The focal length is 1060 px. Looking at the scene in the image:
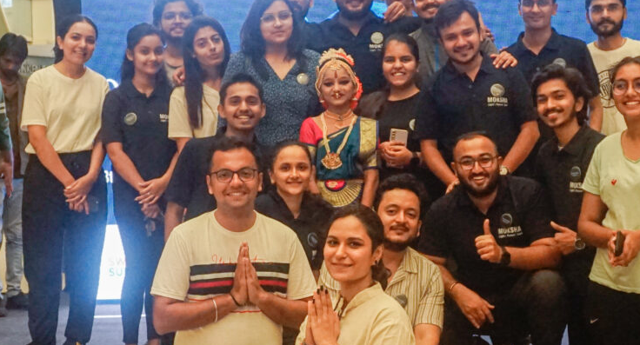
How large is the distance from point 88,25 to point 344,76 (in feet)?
3.89

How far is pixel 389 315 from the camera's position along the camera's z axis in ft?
9.58

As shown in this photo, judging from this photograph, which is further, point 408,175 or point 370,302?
point 408,175

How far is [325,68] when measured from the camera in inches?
173

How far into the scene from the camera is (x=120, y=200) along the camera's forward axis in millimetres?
4673

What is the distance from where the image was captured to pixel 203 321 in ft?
12.5

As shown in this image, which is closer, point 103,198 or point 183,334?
point 183,334

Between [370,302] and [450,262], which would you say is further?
[450,262]

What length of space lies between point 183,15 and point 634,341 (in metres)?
2.56

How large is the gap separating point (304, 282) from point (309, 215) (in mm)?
458

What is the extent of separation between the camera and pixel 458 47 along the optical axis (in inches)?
175

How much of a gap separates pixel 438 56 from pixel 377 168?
776mm

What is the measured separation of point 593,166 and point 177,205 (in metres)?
1.76

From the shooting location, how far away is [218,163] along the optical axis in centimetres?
382

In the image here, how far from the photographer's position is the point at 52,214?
464 cm

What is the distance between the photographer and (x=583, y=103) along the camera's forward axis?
4.28 m

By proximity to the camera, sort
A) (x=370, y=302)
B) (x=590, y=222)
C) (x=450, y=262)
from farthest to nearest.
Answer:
(x=450, y=262)
(x=590, y=222)
(x=370, y=302)

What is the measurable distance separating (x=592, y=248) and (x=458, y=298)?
1.94 feet

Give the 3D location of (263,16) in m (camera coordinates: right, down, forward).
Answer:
(-0.24, -0.68, 4.66)

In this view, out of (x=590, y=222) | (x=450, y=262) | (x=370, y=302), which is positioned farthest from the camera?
(x=450, y=262)

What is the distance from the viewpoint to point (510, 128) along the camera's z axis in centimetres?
456

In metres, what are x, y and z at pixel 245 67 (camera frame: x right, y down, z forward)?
(-0.32, -0.46, 4.68)

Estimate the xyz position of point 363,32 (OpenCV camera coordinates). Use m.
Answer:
(0.20, -0.66, 4.98)
